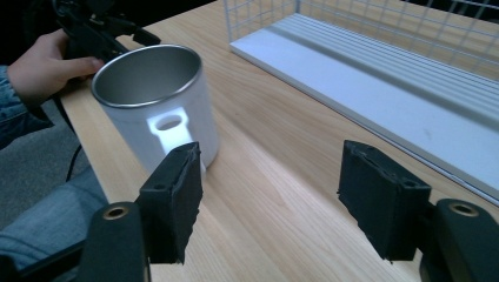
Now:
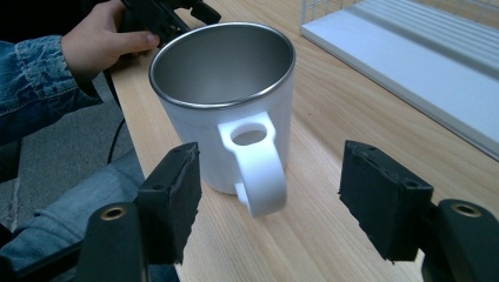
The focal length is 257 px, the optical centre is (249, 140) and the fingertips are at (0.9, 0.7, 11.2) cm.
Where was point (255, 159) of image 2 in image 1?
[173, 139]
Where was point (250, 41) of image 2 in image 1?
[172, 58]
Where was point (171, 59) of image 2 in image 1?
[111, 75]
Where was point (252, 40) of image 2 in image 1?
[174, 57]
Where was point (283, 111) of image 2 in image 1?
[197, 106]
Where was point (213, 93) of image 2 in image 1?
[144, 97]
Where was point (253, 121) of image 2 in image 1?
[173, 114]
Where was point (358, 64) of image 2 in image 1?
[277, 72]
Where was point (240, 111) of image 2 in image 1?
[162, 106]
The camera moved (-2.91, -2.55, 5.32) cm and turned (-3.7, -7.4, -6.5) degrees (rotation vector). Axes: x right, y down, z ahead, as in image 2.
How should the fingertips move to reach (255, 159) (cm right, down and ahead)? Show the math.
Match in image 1: (173, 139)
Lens distortion: small
Without the rotation = (173, 139) rotated by (3.7, 7.4, 6.5) degrees = (209, 116)
Shift in x = 209 − 255 = -46 px
Pixels from centre = 209 − 249 = -40 px
Depth = (focal length × move right − pixels from centre × move ahead) ÷ shift = (257 × (-2.91) − (-40) × 5.32) ÷ (-46) = (-747.87 − (-212.8)) ÷ (-46) = -535.07 ÷ (-46) = 11.6 cm
Right of the camera = (x − centre x) × depth ÷ focal length = (255 − 249) × 11.6 ÷ 257 = 0.3 cm
Down from the camera = (y − centre y) × depth ÷ focal length = (159 − 140) × 11.6 ÷ 257 = 0.9 cm
Offset = (right, down, depth) − fingertips = (0.3, 0.9, 11.6) − (0.9, 0.7, 11.2) = (-0.6, 0.2, 0.4) cm
Would the fingertips close on that exact spot? yes
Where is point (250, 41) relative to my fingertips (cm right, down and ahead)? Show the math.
Match in image 1: (172, 58)
Lens distortion: small
Without the rotation = (172, 58) rotated by (3.7, 7.4, 6.5) degrees = (216, 36)
Shift in x = 216 − 250 = -34 px
Pixels from centre = 216 − 249 = -33 px
Depth = (focal length × move right − pixels from centre × move ahead) ÷ shift = (257 × (-2.91) − (-33) × 5.32) ÷ (-34) = (-747.87 − (-175.56)) ÷ (-34) = -572.31 ÷ (-34) = 16.8 cm
Right of the camera = (x − centre x) × depth ÷ focal length = (250 − 249) × 16.8 ÷ 257 = 0.1 cm
Down from the camera = (y − centre y) × depth ÷ focal length = (41 − 140) × 16.8 ÷ 257 = -6.5 cm
Offset = (right, down, depth) − fingertips = (0.1, -6.5, 16.8) − (0.9, 0.7, 11.2) = (-0.8, -7.2, 5.6) cm
Would the fingertips close on that exact spot? no
